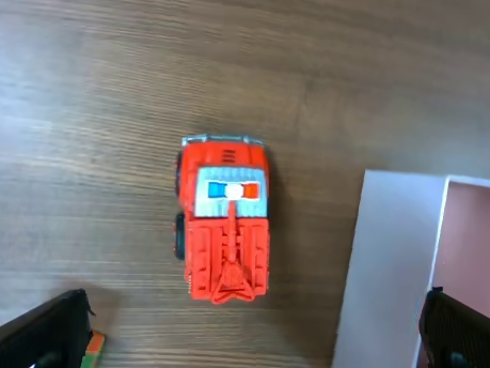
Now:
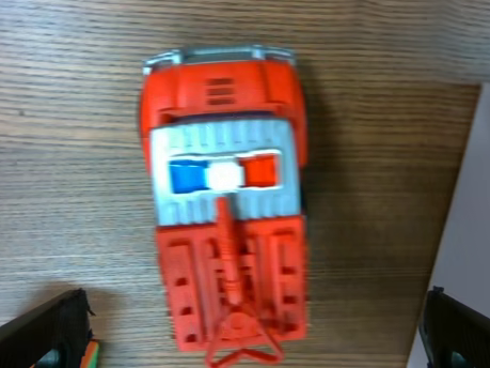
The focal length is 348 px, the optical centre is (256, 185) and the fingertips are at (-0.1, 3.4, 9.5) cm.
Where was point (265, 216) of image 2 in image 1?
[249, 216]
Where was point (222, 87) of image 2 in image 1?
[229, 154]
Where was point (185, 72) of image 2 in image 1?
[210, 145]
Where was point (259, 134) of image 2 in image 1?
[250, 174]
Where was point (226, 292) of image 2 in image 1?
[227, 256]
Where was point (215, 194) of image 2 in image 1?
[227, 200]
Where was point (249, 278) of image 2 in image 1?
[239, 251]
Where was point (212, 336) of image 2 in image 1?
[215, 284]
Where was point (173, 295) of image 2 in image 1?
[195, 259]
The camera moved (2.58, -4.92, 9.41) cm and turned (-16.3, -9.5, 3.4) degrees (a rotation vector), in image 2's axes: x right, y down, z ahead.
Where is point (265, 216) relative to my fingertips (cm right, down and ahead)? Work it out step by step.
Match in image 1: (249, 216)
Lens distortion: small
Corrected for the turn = (249, 216) rotated by (16.3, 9.5, -3.4) degrees = (307, 114)
Parallax in y = 114 − 216 = -102 px
Pixels from centre = 114 − 185 = -71 px
Depth = (focal length × move down − pixels from centre × move ahead) / parallax = (348 × (-4.92) − (-71) × 9.41) / (-102) = (-1712.16 − (-668.11)) / (-102) = -1044.05 / (-102) = 10.2 cm
Right of the camera = (x − centre x) × depth / focal length = (265 − 256) × 10.2 / 348 = 0.3 cm
Down from the camera = (y − centre y) × depth / focal length = (216 − 185) × 10.2 / 348 = 0.9 cm
From the fingertips = (right, down, depth) − fingertips = (0.3, 0.9, 10.2) − (-0.1, 3.4, 9.5) = (0.4, -2.5, 0.7) cm
If I closed now, would that point be between the fingertips? no
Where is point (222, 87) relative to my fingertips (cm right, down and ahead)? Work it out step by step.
Match in image 1: (229, 154)
Lens distortion: small
Corrected for the turn = (229, 154) rotated by (16.3, 9.5, -3.4) degrees = (282, 49)
Parallax in x = 282 − 222 = 60 px
Pixels from centre = 282 − 256 = 26 px
Depth = (focal length × move right − pixels from centre × move ahead) / parallax = (348 × 2.58 − 26 × 9.41) / 60 = (897.84 − 244.66) / 60 = 653.18 / 60 = 10.9 cm
Right of the camera = (x − centre x) × depth / focal length = (222 − 256) × 10.9 / 348 = -1.1 cm
Down from the camera = (y − centre y) × depth / focal length = (87 − 185) × 10.9 / 348 = -3.1 cm
From the fingertips = (right, down, depth) − fingertips = (-1.1, -3.1, 10.9) − (-0.1, 3.4, 9.5) = (-1.0, -6.5, 1.4) cm
If I closed now, would that point be between the fingertips? no
